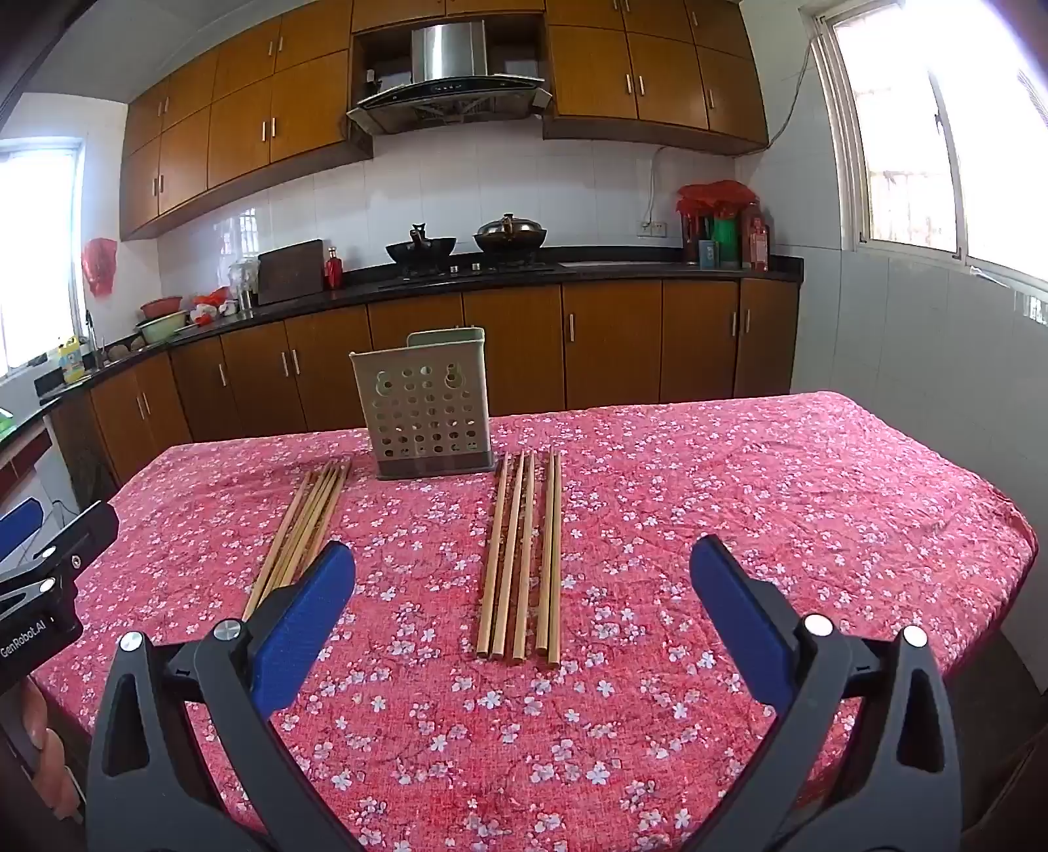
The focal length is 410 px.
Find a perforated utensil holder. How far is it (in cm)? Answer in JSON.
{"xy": [424, 394], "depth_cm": 38.7}
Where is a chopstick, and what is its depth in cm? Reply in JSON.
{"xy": [515, 507], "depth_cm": 35.7}
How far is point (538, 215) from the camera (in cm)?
185.5
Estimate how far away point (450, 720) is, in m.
0.177
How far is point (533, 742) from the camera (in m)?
0.165
